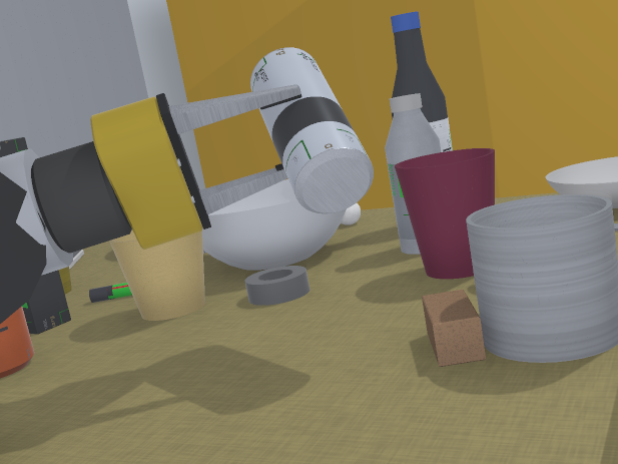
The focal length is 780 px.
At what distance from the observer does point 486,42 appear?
1.24 metres

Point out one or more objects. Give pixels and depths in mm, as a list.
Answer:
- bowl [267,229]: 749 mm
- cup [447,204]: 628 mm
- mug [547,278]: 439 mm

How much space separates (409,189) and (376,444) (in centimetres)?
29.4

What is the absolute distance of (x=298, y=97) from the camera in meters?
0.52

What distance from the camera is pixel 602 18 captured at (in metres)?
1.16

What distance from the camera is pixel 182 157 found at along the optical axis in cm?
51.5

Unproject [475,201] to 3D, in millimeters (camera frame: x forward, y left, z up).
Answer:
(630, -135, 24)

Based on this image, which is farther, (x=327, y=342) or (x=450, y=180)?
(x=450, y=180)

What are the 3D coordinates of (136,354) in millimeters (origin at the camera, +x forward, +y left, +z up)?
(606, 135, -96)

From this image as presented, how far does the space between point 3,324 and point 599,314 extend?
43.5 cm

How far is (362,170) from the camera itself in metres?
0.49

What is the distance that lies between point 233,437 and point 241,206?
0.51 metres

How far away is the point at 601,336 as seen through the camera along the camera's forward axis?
449 millimetres

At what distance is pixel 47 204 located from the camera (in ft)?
1.62

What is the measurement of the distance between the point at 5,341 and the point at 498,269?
384 mm

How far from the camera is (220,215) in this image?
0.75 metres
